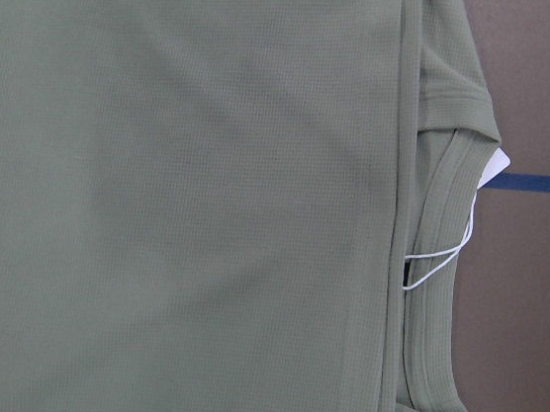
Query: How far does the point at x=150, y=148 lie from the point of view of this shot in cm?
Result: 28.2
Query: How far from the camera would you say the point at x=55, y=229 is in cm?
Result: 28.2
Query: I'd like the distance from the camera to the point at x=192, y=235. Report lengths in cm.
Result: 27.4
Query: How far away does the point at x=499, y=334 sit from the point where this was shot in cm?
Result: 25.4
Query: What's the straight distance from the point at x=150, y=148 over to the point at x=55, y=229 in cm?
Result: 7.6
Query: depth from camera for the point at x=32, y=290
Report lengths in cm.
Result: 28.0
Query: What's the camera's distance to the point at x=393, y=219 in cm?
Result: 26.4
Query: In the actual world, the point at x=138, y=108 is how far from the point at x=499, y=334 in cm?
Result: 25.1
